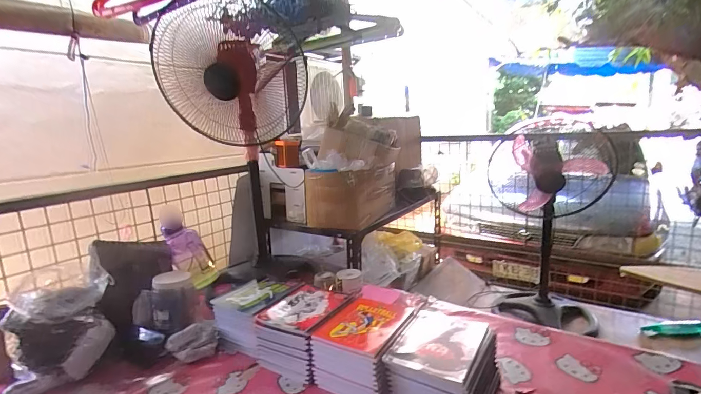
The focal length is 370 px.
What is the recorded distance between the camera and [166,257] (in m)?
1.130

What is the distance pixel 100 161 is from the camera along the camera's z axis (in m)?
2.087

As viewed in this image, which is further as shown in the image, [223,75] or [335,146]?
[335,146]

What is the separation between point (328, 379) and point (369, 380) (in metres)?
0.096

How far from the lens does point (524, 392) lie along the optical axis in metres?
0.722

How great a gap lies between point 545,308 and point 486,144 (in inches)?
32.43

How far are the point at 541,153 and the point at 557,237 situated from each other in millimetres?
1173

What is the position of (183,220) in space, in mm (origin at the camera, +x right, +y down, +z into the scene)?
(-588, 82, 1299)

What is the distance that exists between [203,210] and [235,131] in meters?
0.451

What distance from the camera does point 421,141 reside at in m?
1.900

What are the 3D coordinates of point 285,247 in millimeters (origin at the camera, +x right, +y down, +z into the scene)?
(-306, 236, 1720)

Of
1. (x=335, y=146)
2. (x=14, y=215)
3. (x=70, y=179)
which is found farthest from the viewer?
(x=70, y=179)

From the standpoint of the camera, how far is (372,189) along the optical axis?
4.517 ft

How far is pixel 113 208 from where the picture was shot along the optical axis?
1.104m

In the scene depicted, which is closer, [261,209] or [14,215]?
[14,215]

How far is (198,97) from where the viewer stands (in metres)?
1.018

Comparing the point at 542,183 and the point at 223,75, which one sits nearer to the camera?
the point at 223,75

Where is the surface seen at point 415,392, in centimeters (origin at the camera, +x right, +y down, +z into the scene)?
(11.8, 35.4, 66.8)

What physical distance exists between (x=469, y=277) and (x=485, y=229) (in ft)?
2.607

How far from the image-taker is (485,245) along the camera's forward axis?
197.7cm

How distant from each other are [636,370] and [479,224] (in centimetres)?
187.8

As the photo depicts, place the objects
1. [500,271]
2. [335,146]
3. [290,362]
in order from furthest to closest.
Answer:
1. [500,271]
2. [335,146]
3. [290,362]

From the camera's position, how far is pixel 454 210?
2.249 meters
